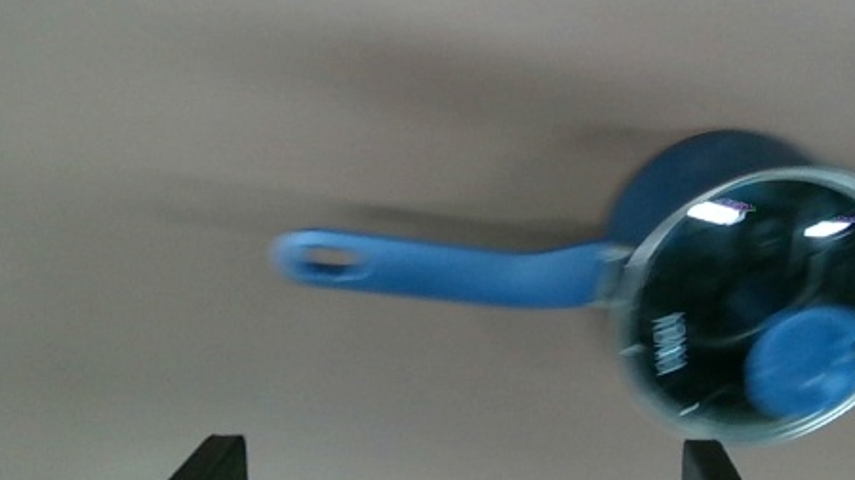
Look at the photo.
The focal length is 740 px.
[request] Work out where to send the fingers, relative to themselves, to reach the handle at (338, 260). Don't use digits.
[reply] eight centimetres to the left, zero centimetres up and twenty-one centimetres forward
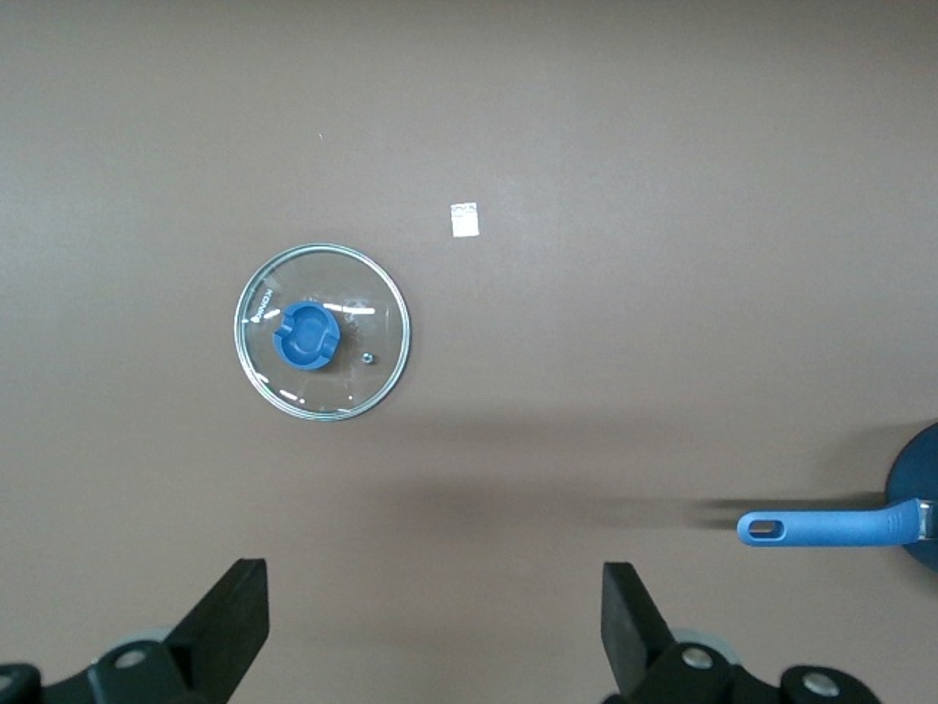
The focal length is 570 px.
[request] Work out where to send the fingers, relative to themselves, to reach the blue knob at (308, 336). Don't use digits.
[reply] fourteen centimetres to the left, five centimetres up and thirty-five centimetres forward
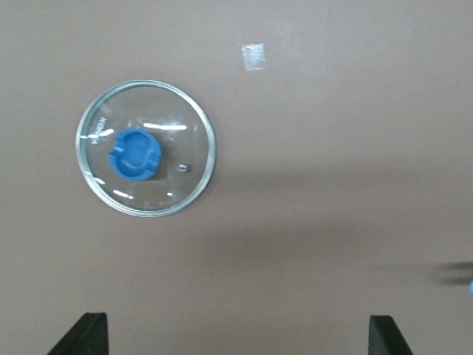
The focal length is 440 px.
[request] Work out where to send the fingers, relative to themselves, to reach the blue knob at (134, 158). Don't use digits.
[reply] fifteen centimetres to the left, three centimetres up and thirty-five centimetres forward
